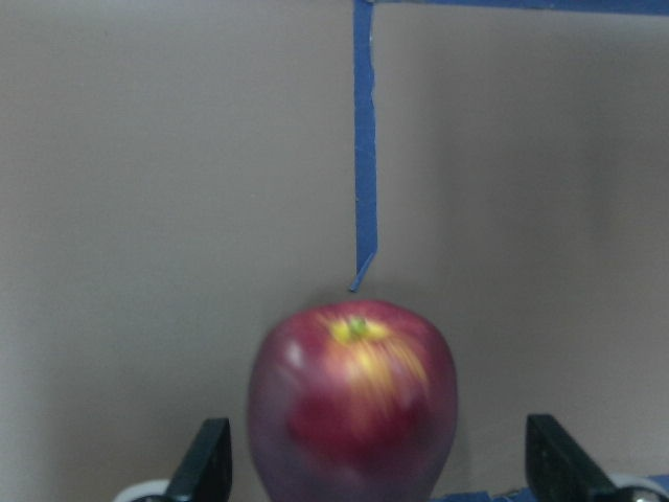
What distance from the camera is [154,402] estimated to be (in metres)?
0.210

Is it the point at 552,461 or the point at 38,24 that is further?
the point at 38,24

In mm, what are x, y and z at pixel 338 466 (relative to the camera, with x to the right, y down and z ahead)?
(0, 80, 181)

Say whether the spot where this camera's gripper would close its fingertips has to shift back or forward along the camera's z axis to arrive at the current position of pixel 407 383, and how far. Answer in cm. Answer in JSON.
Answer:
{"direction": "forward", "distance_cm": 2.9}

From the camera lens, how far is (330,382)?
18.5 cm

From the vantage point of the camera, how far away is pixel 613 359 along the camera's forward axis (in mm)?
235

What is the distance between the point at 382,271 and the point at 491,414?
0.279 ft

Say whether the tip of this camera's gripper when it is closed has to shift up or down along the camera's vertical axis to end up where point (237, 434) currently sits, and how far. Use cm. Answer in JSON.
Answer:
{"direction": "down", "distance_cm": 2.3}

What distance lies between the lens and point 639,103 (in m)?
0.241

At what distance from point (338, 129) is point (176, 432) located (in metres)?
0.153

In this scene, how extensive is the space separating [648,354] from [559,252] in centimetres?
6.8

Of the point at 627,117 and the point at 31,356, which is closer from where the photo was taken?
the point at 31,356

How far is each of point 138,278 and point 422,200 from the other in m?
0.132

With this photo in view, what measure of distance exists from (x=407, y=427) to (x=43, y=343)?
156mm

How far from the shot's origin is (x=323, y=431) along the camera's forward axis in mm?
181

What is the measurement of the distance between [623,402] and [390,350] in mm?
129

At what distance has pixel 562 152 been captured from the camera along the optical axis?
0.236 meters

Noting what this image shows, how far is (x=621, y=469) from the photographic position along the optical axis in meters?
0.234

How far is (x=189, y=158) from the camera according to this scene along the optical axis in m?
0.216

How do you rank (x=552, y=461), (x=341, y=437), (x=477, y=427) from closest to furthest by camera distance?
(x=552, y=461), (x=341, y=437), (x=477, y=427)

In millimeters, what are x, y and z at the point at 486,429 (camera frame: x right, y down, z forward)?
(70, 82, 226)

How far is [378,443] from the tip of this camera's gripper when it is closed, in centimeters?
2.6

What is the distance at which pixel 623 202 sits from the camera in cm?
23.9

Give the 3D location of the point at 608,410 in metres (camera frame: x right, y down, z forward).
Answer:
(0.131, 0.076, 0.234)

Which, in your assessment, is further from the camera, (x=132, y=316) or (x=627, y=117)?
(x=627, y=117)

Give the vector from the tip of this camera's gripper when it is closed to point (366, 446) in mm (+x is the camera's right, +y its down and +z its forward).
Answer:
(-2, 15, 21)

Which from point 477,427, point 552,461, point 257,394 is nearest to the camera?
point 552,461
